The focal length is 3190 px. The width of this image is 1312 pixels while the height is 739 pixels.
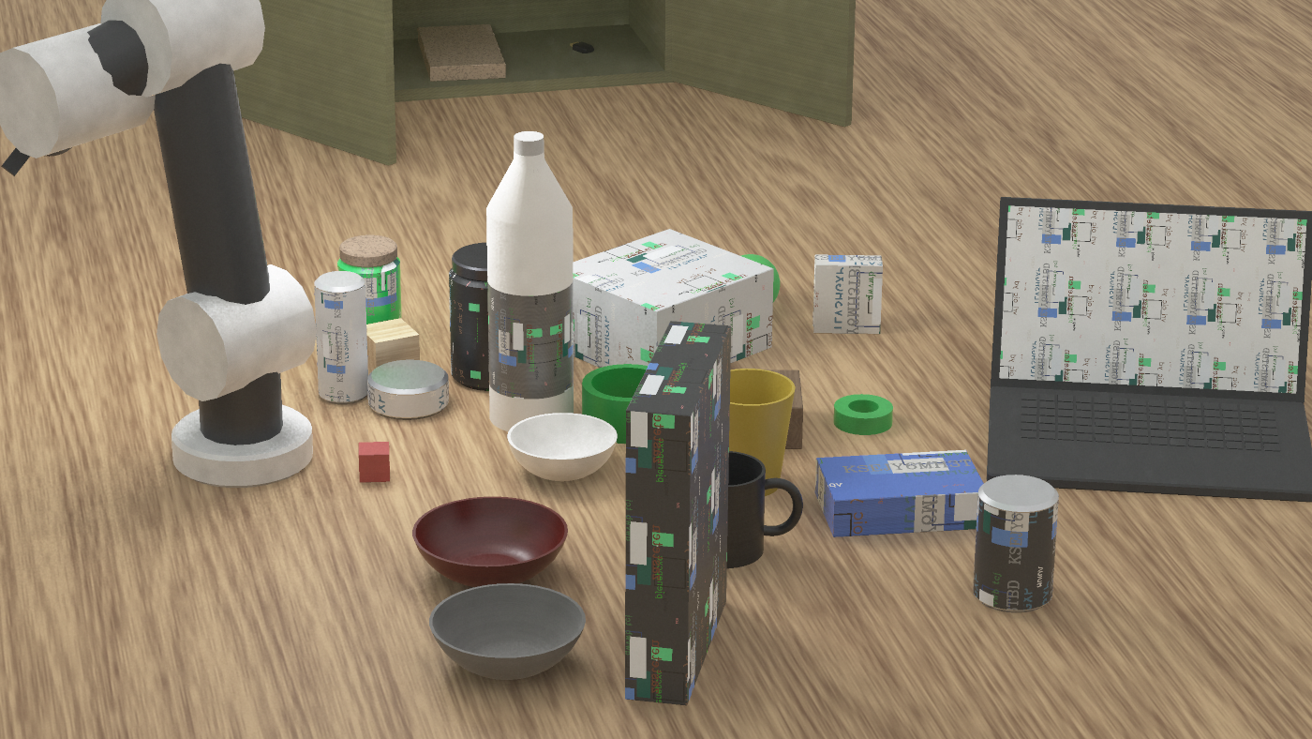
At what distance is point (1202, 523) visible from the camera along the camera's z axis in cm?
312.2

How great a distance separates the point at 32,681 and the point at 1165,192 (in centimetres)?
171.8

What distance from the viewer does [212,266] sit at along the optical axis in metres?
3.124

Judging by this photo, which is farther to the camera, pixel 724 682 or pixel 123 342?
pixel 123 342

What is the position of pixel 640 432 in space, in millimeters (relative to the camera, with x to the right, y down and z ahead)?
(-13, 53, 2691)

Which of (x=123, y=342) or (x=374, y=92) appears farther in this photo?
(x=374, y=92)

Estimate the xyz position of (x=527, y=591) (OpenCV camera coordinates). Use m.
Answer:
(-0.117, 0.202, 2.900)

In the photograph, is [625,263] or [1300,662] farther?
[625,263]

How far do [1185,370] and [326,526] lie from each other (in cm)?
93.1

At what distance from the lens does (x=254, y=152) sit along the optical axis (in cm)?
407.3

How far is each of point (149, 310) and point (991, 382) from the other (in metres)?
0.953

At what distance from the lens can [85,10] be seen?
4.614m

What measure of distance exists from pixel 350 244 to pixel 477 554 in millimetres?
542

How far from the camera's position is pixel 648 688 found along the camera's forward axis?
278.9cm

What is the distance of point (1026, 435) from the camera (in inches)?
128.93

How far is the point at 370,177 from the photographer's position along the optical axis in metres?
3.991

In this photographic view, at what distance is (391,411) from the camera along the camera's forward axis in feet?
10.908
